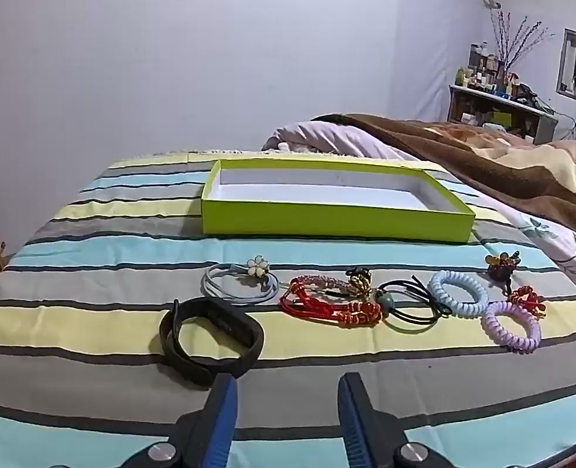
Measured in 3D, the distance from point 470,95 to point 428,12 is 71.7 cm.
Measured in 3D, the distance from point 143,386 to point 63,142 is 126.3 cm.
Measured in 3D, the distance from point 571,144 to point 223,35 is 128.1 cm.
